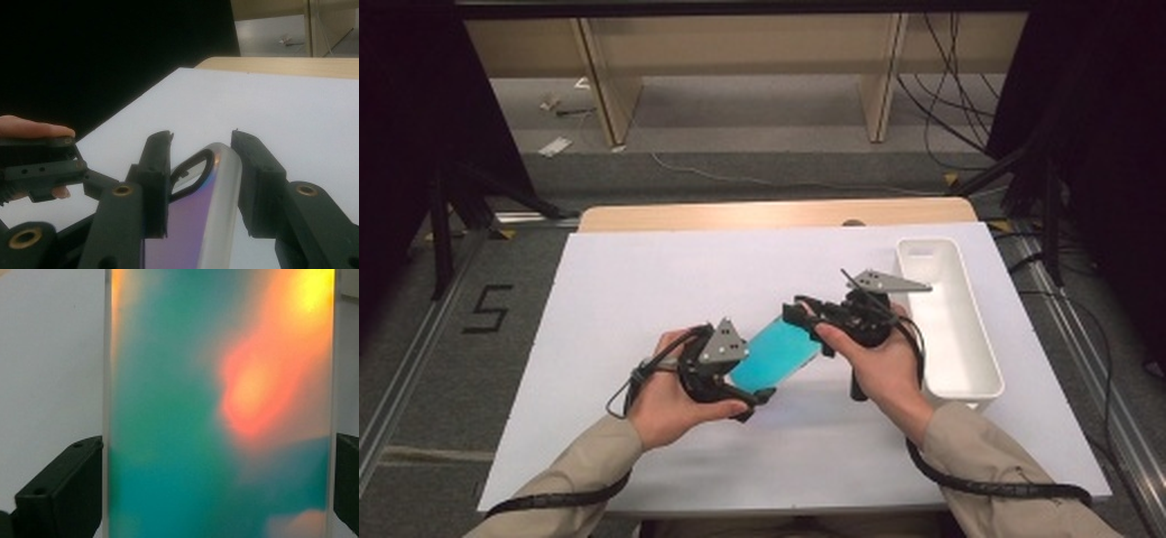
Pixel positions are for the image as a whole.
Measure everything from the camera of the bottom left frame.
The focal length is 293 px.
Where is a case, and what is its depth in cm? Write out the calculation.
Pixel: (218, 437)
Opposite edges: (107, 425), (332, 425)
Apparent size = 332 - 107 = 225 px
Real size ~ 7.1 cm
Distance from the camera = focal length * real size / apparent size = 293 * 7.1 / 225 = 9.2 cm
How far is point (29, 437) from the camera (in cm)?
20.8
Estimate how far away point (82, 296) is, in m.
0.298
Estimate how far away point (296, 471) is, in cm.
9.1
